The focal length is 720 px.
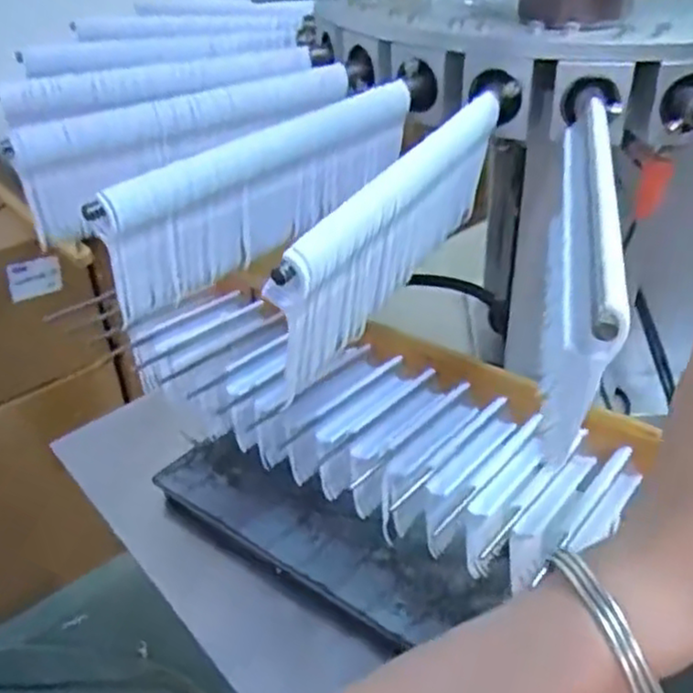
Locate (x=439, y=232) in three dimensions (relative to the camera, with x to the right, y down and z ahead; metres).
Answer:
(0.051, -0.063, 0.395)

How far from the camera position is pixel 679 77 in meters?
0.387

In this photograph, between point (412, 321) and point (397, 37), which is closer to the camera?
point (397, 37)

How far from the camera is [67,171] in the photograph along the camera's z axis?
0.396 meters

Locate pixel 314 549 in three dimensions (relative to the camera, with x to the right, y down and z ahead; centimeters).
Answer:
(-2.3, 14.6, 51.8)

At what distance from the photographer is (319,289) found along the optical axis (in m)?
0.272

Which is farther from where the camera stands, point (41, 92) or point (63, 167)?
point (41, 92)

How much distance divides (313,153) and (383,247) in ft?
0.324

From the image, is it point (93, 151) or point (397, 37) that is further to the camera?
point (397, 37)

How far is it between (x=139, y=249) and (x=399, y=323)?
16.27 inches

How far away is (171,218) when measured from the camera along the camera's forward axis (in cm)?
33.2

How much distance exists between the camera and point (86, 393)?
1.532 meters

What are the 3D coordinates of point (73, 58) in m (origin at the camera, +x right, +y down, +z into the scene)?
(-0.213, -0.225, 0.559)

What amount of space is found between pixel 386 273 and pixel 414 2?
223mm

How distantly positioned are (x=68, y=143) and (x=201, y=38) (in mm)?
232

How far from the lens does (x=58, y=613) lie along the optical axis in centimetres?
152.2

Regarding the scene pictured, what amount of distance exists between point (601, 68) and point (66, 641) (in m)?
1.566

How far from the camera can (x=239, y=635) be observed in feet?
1.713

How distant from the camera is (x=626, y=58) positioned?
0.386m

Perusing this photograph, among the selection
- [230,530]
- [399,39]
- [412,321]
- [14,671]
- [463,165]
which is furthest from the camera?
[14,671]

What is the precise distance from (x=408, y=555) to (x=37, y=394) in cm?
119.7

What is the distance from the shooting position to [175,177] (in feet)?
1.060

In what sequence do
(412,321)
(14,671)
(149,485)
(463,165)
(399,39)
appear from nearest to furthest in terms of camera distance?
(463,165) → (399,39) → (149,485) → (412,321) → (14,671)
